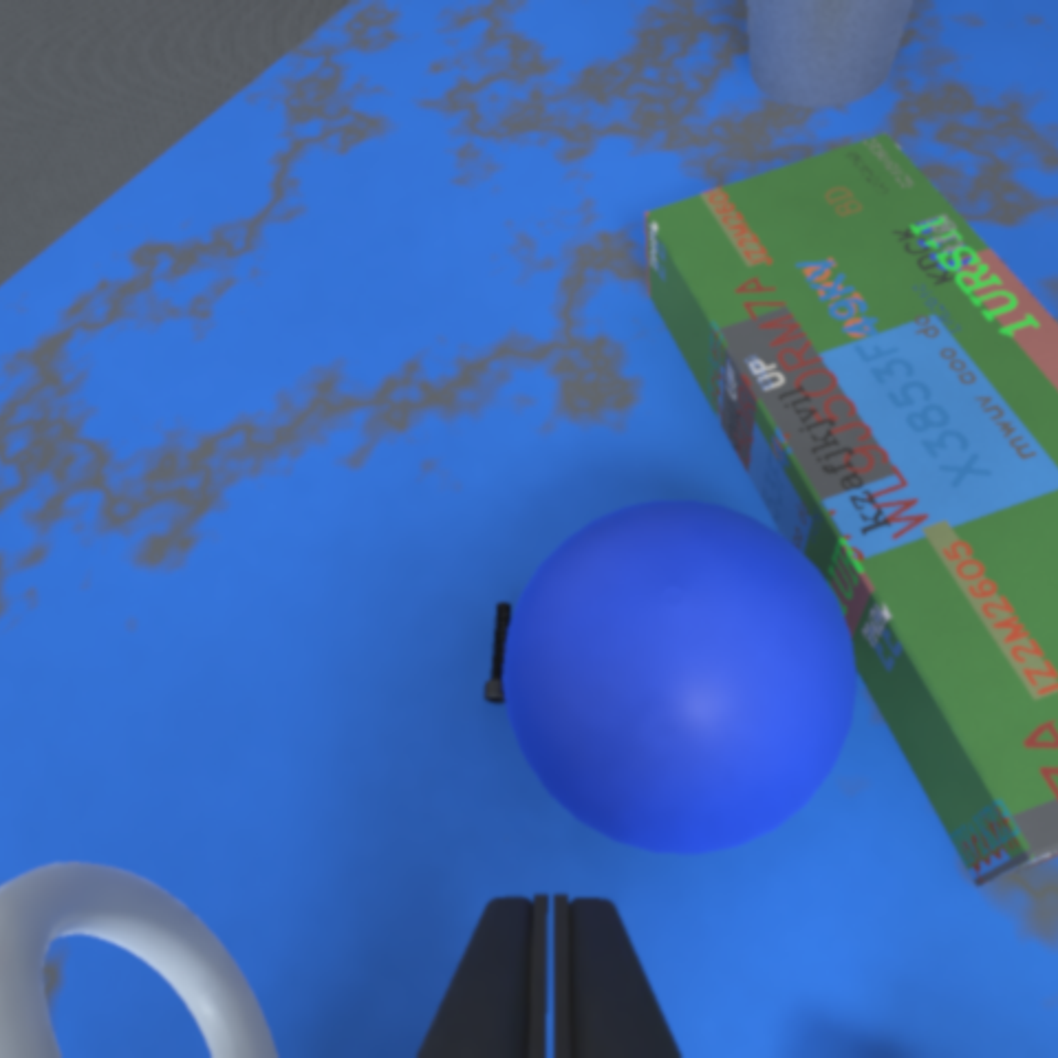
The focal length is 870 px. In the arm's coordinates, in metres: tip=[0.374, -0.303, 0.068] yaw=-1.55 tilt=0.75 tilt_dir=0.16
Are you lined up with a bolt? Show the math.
Bolt: at (497, 655)
Spot straight below the gripper: (602, 966)
Offset right in the image ≈ -0.024 m
Offset up in the image ≈ 0.066 m
Image right, in the arm's axes = (cos(yaw), sin(yaw)) = (cos(-1.55), sin(-1.55)) = (0.021, -1.000)
Image up, in the arm's axes = (-sin(yaw), cos(yaw)) = (1.000, 0.021)
Move = offset right · image right + offset up · image up = -0.024 · (0.021, -1.000) + 0.066 · (1.000, 0.021) = (0.065, 0.025) m
Target = tip + move = (0.374, -0.303) + (0.065, 0.025) = (0.439, -0.278) m
Length of the move = √(0.065² + 0.025²) = 0.070 m
Lined up (within 0.02 m)? 0.070 ≥ 0.02, so no
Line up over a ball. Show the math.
Ball: at (679, 677)
Spot straight below the gripper: (602, 966)
Offset right in the image ≈ 0.018 m
Offset up in the image ≈ 0.037 m
Image right, in the arm's axes = (cos(yaw), sin(yaw)) = (cos(-1.55), sin(-1.55)) = (0.021, -1.000)
Image up, in the arm's axes = (-sin(yaw), cos(yaw)) = (1.000, 0.021)
Move = offset right · image right + offset up · image up = 0.018 · (0.021, -1.000) + 0.037 · (1.000, 0.021) = (0.037, -0.017) m
Target = tip + move = (0.374, -0.303) + (0.037, -0.017) = (0.411, -0.320) m
Length of the move = √(0.037² + (-0.017)²) = 0.041 m
Lined up before moving (within 0.02 m)? 0.041 ≥ 0.02, so no
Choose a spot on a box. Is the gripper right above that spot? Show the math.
Box: at (992, 516)
Spot straight below the gripper: (602, 966)
Offset right in the image ≈ 0.085 m
Offset up in the image ≈ 0.080 m
Image right, in the arm's axes = (cos(yaw), sin(yaw)) = (cos(-1.55), sin(-1.55)) = (0.021, -1.000)
Image up, in the arm's axes = (-sin(yaw), cos(yaw)) = (1.000, 0.021)
Move = offset right · image right + offset up · image up = 0.085 · (0.021, -1.000) + 0.080 · (1.000, 0.021) = (0.082, -0.083) m
Target = tip + move = (0.374, -0.303) + (0.082, -0.083) = (0.456, -0.386) m
Length of the move = √(0.082² + (-0.083)²) = 0.117 m
Lined up (within 0.02 m)? 0.117 ≥ 0.02, so no
